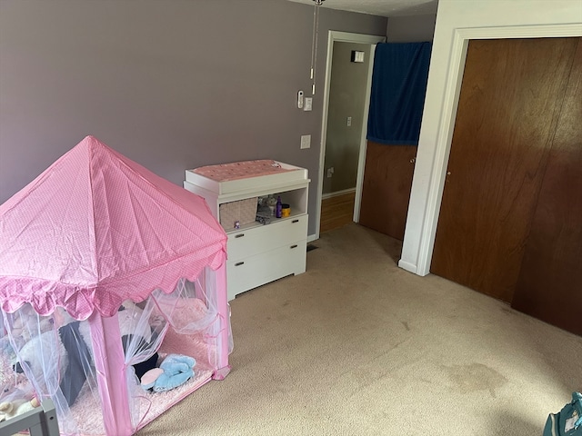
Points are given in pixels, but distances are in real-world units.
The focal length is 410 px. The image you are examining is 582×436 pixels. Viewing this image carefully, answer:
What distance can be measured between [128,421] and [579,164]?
9.69 feet

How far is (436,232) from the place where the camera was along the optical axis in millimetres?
3494

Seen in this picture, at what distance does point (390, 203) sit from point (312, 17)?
200 centimetres

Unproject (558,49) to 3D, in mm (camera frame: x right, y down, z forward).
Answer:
(1700, -1071, 2627)

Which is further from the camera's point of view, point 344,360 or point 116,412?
point 344,360

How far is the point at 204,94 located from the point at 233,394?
6.66 feet

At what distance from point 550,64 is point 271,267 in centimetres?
238

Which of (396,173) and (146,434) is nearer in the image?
(146,434)

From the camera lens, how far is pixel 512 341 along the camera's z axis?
273cm

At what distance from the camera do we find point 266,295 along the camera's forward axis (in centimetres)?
317

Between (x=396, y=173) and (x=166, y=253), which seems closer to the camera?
(x=166, y=253)

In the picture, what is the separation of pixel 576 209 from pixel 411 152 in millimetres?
1657

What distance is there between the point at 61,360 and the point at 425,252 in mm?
2758

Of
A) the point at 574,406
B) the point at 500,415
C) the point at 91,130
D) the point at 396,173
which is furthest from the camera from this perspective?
the point at 396,173

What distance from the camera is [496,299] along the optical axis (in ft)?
10.7

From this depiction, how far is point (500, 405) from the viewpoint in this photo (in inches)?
86.3

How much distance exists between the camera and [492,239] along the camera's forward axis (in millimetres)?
3184

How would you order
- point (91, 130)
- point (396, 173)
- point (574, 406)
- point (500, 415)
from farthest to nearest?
point (396, 173), point (91, 130), point (500, 415), point (574, 406)

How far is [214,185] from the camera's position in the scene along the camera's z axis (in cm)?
282

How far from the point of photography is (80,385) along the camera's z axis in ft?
6.47

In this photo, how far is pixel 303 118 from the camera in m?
3.71

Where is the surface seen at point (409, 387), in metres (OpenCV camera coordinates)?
(0.66, 0.94, 2.30)

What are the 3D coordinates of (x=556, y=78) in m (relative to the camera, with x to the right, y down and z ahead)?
(1.71, -0.90, 2.66)
